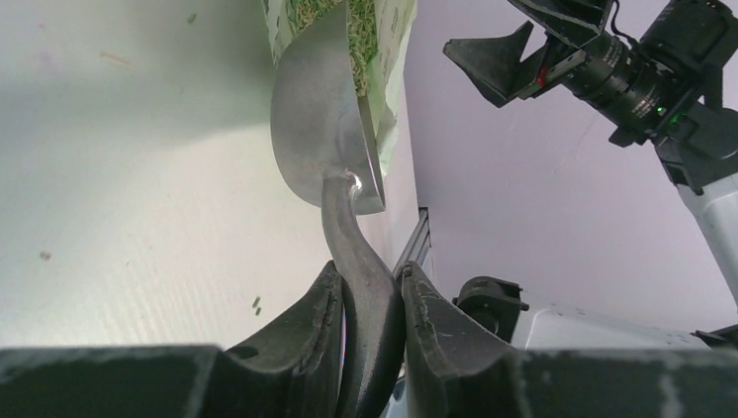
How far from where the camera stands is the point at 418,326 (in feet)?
0.30

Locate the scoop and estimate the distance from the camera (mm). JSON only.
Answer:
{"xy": [315, 129], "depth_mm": 165}

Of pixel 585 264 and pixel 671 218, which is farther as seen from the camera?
pixel 585 264

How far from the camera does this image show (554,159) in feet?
2.30

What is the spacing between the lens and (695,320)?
2.356 feet

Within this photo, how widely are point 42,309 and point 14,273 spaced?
0.048ft

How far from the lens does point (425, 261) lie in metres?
0.75

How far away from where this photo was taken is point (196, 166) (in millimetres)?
213

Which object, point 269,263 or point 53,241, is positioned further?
point 269,263

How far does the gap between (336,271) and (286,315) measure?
0.113 feet

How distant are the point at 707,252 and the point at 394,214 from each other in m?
0.54

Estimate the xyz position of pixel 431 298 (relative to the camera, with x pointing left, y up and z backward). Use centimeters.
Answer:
(-1.6, -2.2, -10.5)

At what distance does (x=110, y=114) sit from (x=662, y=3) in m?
0.71

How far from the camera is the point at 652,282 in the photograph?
2.355 ft

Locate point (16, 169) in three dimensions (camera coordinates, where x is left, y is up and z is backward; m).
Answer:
(0.110, 0.012, -0.135)

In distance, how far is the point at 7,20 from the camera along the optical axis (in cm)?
13.6

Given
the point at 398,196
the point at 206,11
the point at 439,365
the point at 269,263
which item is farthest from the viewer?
the point at 398,196

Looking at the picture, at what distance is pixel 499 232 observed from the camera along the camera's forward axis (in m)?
0.77
